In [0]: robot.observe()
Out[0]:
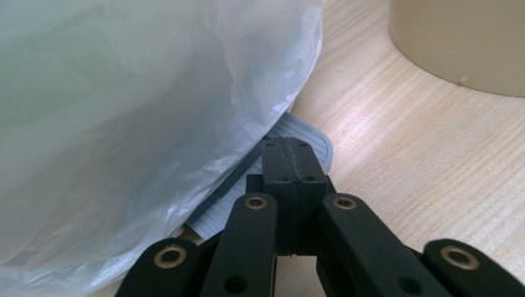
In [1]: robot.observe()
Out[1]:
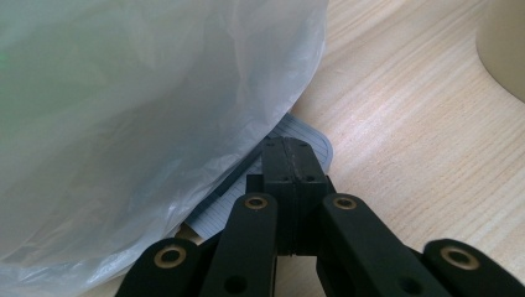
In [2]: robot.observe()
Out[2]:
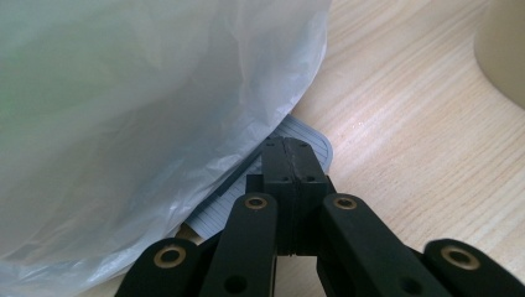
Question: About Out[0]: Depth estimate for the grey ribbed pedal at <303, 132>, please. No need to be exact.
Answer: 115 millimetres.

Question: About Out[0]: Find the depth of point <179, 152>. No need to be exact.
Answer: 82 millimetres.

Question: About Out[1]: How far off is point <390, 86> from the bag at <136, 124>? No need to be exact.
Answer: 136 millimetres.

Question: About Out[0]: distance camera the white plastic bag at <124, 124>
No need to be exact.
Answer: 60 millimetres.

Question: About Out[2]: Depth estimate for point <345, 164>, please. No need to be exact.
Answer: 129 millimetres.

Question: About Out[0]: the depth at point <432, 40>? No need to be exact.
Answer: 132 millimetres.

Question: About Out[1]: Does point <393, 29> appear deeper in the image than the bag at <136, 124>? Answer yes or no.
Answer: Yes.

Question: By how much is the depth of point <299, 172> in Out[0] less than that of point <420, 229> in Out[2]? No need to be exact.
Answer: 30 millimetres.

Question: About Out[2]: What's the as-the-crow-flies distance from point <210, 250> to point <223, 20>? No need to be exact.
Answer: 55 millimetres.

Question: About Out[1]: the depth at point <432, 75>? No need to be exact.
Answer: 147 millimetres.

